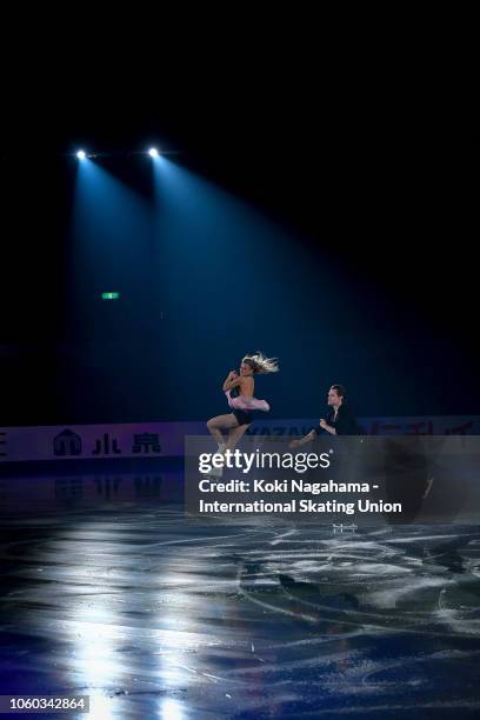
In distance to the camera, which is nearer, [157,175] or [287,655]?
[287,655]

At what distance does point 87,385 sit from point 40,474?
7.45 meters

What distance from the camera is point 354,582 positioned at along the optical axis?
29.6ft

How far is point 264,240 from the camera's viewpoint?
32.1 m

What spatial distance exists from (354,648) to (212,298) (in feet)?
87.0

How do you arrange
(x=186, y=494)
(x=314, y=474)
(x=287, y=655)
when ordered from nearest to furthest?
(x=287, y=655) → (x=314, y=474) → (x=186, y=494)

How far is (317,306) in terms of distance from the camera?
3350 cm

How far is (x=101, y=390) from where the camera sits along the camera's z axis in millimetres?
30859

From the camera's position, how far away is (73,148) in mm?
25500

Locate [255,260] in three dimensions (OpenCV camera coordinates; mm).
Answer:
(554, -3469, 32656)

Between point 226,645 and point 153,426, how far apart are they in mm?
19795

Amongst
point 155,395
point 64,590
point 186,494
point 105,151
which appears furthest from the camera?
point 155,395

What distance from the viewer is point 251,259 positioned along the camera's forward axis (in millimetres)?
32594

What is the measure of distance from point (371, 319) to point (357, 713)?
28516mm

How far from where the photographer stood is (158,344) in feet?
105

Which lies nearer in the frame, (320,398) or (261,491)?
(261,491)

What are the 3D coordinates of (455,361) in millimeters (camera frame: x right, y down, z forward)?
(7497, 61, 32500)

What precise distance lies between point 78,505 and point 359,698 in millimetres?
11788

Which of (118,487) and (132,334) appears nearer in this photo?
(118,487)

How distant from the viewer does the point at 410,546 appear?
11.4 m

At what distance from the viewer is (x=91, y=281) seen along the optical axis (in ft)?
104

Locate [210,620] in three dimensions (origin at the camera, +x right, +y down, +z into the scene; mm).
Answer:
(-240, 2083, 7480)

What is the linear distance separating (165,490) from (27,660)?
12.8 meters
